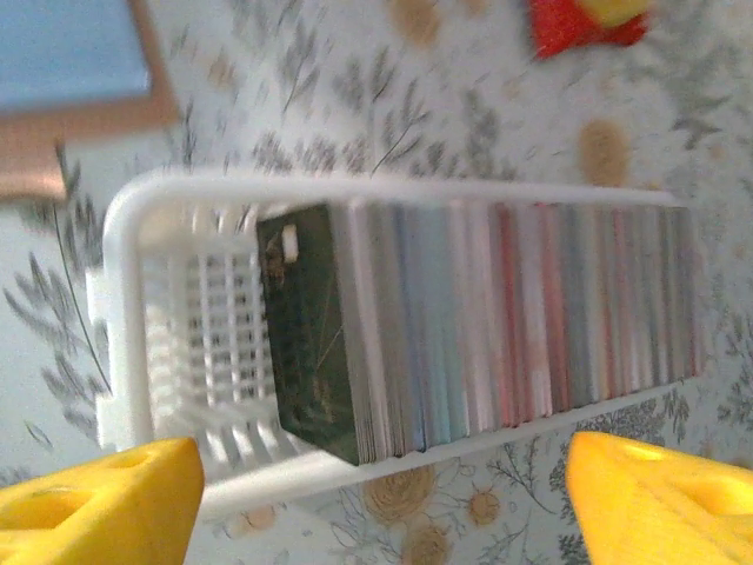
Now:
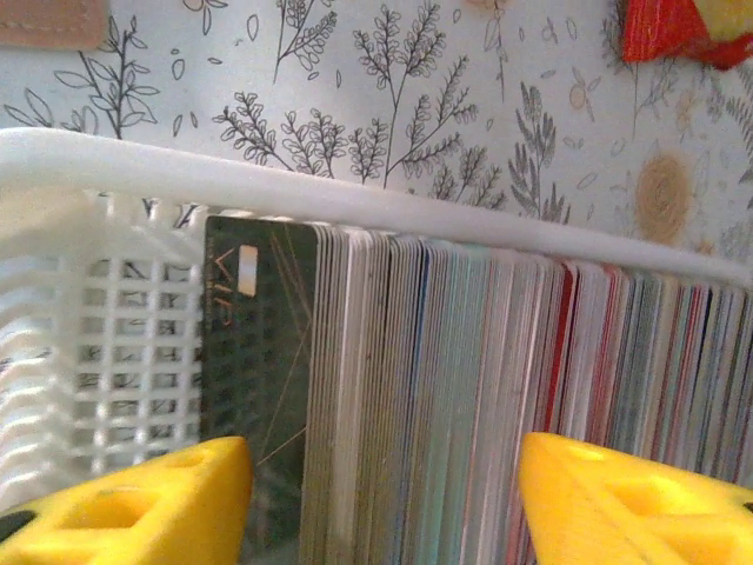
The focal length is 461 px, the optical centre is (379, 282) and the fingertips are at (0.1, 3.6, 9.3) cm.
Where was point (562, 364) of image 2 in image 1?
[515, 274]
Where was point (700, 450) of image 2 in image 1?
[652, 332]
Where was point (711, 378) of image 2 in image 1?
[647, 276]
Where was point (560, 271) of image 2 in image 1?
[498, 211]
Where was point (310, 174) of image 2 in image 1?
[319, 180]
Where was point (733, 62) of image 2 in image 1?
[634, 39]
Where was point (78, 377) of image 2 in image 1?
[190, 339]
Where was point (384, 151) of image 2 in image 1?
[368, 155]
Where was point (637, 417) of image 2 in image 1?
[585, 309]
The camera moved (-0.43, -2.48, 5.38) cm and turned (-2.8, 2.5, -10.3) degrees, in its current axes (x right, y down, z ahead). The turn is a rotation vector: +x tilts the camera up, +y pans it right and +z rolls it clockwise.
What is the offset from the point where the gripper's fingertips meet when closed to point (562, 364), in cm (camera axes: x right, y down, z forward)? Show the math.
Same point in image 1: (515, 274)
Lens distortion: small
Without the rotation = (515, 274) rotated by (2.8, -2.5, 10.3) degrees = (495, 274)
Shift in y = 274 - 364 = -90 px
Pixels from centre = 274 - 282 = -8 px
Depth = (focal length · move down - pixels from centre · move ahead) / shift = (461 · (-2.48) - (-8) · 5.38) / (-90) = (-1143.28 - (-43.04)) / (-90) = -1100.24 / (-90) = 12.2 cm
Right of the camera = (x - centre x) · depth / focal length = (562 - 379) · 12.2 / 461 = 4.8 cm
Down from the camera = (y - centre y) · depth / focal length = (364 - 282) · 12.2 / 461 = 2.2 cm
Offset = (right, down, depth) - fingertips = (4.8, 2.2, 12.2) - (0.1, 3.6, 9.3) = (4.7, -1.4, 2.9) cm
Would the fingertips close on that exact spot? no
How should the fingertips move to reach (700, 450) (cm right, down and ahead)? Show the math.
Same point in image 1: (652, 332)
Lens distortion: small
Without the rotation = (652, 332) rotated by (2.8, -2.5, 10.3) degrees = (613, 353)
Shift in y = 353 - 450 = -97 px
Pixels from centre = 353 - 282 = 71 px
Depth = (focal length · move down - pixels from centre · move ahead) / shift = (461 · (-2.48) - 71 · 5.38) / (-97) = (-1143.28 - 381.98) / (-97) = -1525.26 / (-97) = 15.7 cm
Right of the camera ≈ 11.1 cm
Down from the camera ≈ 5.8 cm
Offset = (right, down, depth) - fingertips = (11.1, 5.8, 15.7) - (0.1, 3.6, 9.3) = (11.0, 2.2, 6.4) cm
Would the fingertips close on that exact spot? no
